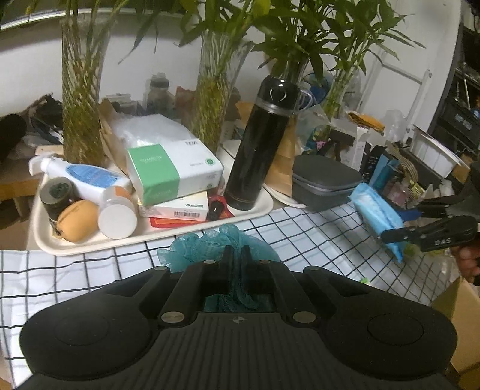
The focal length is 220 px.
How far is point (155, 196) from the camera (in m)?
0.297
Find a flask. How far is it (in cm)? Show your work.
Location: (257, 144)
Edge pixels: (242, 137), (276, 150)
Apparent span = √((276 - 242)² + (150 - 137)²) = 36 px
Real span ≈ 6.0 cm
Distance from the camera = focal length × real span / apparent span = 220 × 6.0 / 36 = 36.7 cm
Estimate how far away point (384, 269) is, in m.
0.379
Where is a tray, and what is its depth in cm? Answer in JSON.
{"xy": [150, 237], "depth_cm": 28.9}
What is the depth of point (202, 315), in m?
0.061
